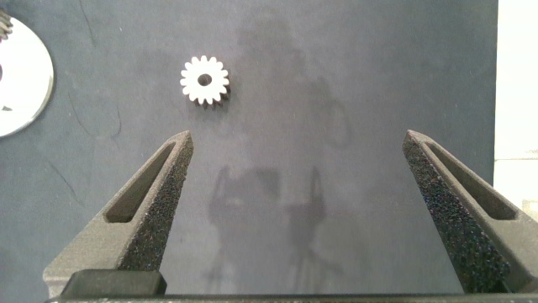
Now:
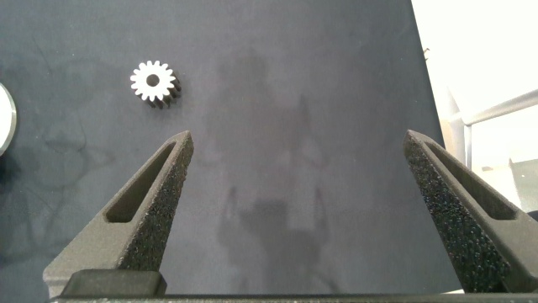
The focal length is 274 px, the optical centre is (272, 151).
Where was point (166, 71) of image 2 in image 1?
[220, 71]
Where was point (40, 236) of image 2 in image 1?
[61, 220]
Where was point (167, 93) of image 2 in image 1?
[218, 99]
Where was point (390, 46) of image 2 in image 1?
[463, 86]
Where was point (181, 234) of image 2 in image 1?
[204, 246]
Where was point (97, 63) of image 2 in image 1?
[144, 43]
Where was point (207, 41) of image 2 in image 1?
[267, 41]
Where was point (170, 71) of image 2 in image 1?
[224, 72]
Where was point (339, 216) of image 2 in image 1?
[369, 258]
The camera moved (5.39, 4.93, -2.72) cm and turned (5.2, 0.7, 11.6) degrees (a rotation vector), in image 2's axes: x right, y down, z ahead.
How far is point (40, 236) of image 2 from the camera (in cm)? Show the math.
Same point in image 1: (61, 220)
Lens distortion: small
With the camera's turn undone = (61, 220) rotated by (-5.2, -0.7, -11.6) degrees = (70, 292)
Disparity in y = 292 - 236 = 56 px
Pixels from centre = 292 - 151 = 141 px
Depth = (focal length · move down - pixels from centre · move ahead) / disparity = (274 · 4.93 - 141 · (-2.72)) / 56 = (1350.82 - (-383.52)) / 56 = 1734.34 / 56 = 31.0 cm
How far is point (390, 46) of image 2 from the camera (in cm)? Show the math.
Same point in image 1: (463, 86)
Lens distortion: small
With the camera's turn undone = (463, 86) rotated by (-5.2, -0.7, -11.6) degrees = (440, 77)
Disparity in x = 440 - 390 = 50 px
Pixels from centre = 440 - 272 = 168 px
Depth = (focal length · move right - pixels from centre · move ahead) / disparity = (274 · 5.39 - 168 · (-2.72)) / 50 = (1476.86 - (-456.96)) / 50 = 1933.82 / 50 = 38.7 cm
